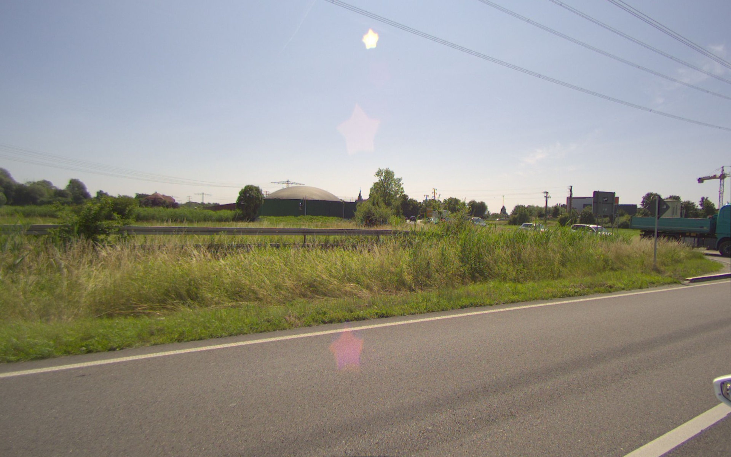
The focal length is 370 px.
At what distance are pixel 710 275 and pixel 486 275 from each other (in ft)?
29.7

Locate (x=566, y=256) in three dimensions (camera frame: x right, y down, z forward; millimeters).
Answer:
(7453, 896, 14115)

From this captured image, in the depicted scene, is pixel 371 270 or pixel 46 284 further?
pixel 371 270

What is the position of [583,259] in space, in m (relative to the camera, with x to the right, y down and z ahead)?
(7.83, 0.99, 13.63)

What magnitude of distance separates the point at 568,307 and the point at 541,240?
623 cm

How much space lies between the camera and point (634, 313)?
22.5ft

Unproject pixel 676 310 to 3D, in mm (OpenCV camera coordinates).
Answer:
(6072, 1495, 7379)

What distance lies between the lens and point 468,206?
23.4 meters

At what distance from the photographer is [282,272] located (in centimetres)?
811

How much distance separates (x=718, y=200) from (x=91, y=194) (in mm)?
34922

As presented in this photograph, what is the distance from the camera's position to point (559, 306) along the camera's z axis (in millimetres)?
7614

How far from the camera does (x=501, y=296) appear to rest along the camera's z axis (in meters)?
8.15

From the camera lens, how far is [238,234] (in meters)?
15.7

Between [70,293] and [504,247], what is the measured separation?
11.1 metres

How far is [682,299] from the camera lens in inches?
338

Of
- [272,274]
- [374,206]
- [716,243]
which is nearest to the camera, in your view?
[272,274]

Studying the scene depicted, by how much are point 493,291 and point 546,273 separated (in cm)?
475

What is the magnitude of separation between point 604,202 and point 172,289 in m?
29.9

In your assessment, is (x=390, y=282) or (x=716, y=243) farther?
(x=716, y=243)

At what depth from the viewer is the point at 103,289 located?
6304 millimetres

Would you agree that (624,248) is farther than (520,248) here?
Yes

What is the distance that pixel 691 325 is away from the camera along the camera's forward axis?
616 cm

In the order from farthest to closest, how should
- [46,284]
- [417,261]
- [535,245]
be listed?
[535,245]
[417,261]
[46,284]
